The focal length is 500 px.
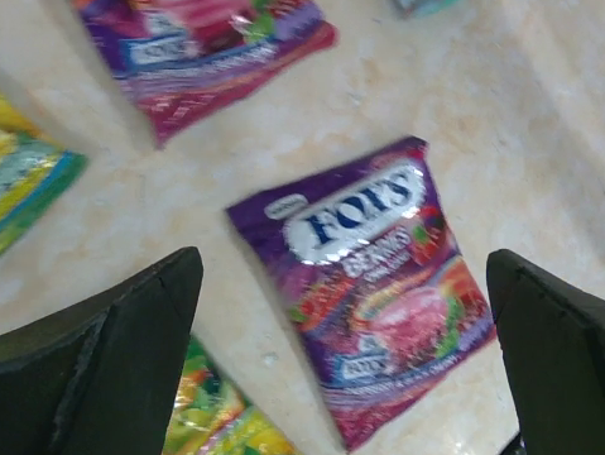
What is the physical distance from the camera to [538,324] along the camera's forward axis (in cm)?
10.7

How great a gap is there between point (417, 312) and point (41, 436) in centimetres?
24.8

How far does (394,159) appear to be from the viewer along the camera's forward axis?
0.31 metres

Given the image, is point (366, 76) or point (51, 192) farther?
point (366, 76)

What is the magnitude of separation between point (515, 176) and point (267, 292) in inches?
8.36

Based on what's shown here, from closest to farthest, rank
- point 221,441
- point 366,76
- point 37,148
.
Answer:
point 37,148, point 221,441, point 366,76

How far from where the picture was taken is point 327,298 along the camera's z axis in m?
0.28

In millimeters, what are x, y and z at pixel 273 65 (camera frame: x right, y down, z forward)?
(-17, -95, 285)

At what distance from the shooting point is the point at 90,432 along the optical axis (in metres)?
0.09

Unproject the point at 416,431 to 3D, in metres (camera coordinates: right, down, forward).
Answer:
(0.075, 0.134, 0.327)

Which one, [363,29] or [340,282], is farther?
[363,29]

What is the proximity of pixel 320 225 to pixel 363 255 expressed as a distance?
31mm

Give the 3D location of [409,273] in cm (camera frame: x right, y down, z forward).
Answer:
(6.5, 2.8, 29.8)

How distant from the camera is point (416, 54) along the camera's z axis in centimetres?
34.0

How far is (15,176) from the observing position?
0.23 metres

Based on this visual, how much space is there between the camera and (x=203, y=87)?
0.26 m

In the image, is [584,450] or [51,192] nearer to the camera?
[584,450]

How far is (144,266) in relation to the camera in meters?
0.28

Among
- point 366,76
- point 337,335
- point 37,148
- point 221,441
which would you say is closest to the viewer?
point 37,148

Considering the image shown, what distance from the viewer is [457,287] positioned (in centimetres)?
31.3

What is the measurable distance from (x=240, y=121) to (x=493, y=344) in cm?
23.6

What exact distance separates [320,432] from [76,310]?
0.23 meters

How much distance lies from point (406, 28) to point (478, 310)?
0.20 metres
